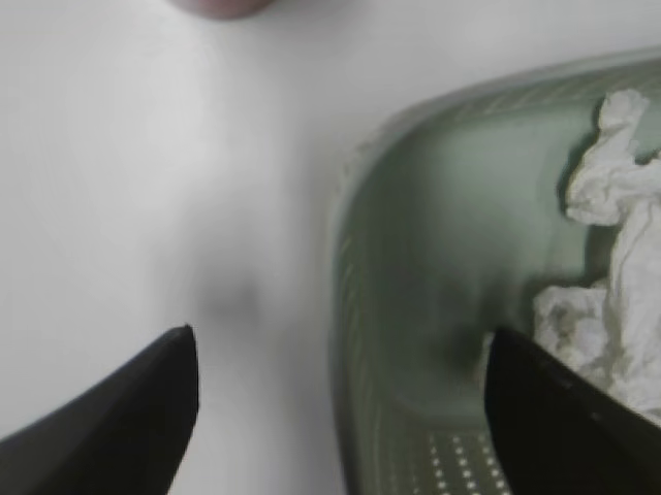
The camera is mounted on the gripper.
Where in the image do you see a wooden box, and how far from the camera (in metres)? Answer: no wooden box in this image
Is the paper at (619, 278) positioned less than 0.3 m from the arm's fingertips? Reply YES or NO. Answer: YES
